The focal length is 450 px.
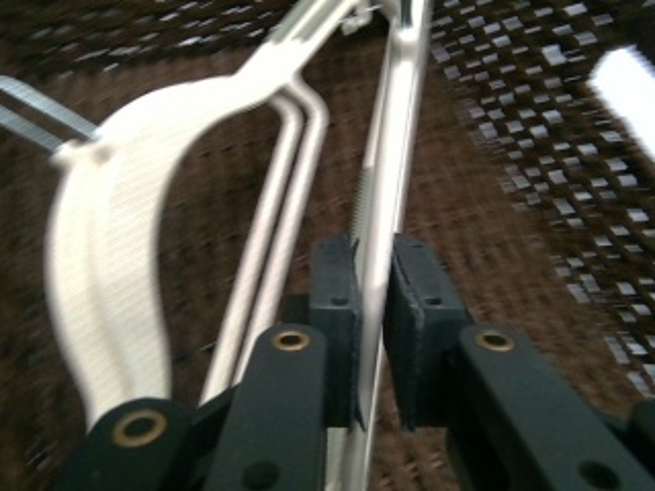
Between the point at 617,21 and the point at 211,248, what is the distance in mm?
200

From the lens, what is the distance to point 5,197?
19.4 centimetres

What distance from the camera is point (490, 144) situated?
0.856 feet

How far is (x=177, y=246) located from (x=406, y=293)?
0.158 m

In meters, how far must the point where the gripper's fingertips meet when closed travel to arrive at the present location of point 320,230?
0.115

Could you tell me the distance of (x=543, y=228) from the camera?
237mm

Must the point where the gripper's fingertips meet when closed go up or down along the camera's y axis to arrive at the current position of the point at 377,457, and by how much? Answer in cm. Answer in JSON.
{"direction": "down", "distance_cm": 7.9}

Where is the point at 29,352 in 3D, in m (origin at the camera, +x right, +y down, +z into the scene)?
(-0.124, 0.045, 0.182)

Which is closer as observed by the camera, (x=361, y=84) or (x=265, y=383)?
(x=265, y=383)

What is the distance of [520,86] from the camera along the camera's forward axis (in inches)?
9.20

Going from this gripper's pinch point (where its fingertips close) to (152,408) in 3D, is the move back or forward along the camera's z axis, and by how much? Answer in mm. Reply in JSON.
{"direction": "back", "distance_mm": 54}

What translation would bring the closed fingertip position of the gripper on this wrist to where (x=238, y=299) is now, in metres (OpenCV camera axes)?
(-0.049, 0.018, 0.092)

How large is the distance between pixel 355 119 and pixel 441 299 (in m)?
0.202

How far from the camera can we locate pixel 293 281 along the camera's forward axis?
8.36 inches

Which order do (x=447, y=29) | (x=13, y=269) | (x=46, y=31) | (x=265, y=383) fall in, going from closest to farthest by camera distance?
1. (x=265, y=383)
2. (x=13, y=269)
3. (x=46, y=31)
4. (x=447, y=29)

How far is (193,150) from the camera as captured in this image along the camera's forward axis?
9.47 inches

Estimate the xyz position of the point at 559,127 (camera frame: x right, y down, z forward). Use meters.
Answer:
(0.113, -0.057, 0.217)

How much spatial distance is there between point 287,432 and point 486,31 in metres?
0.258

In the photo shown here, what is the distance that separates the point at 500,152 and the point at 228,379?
191 millimetres

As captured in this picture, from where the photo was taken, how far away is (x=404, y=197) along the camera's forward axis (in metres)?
0.242

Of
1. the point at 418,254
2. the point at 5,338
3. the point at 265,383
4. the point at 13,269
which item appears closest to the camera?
the point at 265,383

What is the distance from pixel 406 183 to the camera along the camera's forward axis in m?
0.247

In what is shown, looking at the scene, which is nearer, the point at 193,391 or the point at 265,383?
the point at 265,383

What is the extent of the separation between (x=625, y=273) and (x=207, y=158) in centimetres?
21.2

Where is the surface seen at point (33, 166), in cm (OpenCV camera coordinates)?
(-14.9, -4.0, 22.2)

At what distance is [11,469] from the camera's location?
15.1 cm

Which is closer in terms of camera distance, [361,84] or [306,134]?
[306,134]
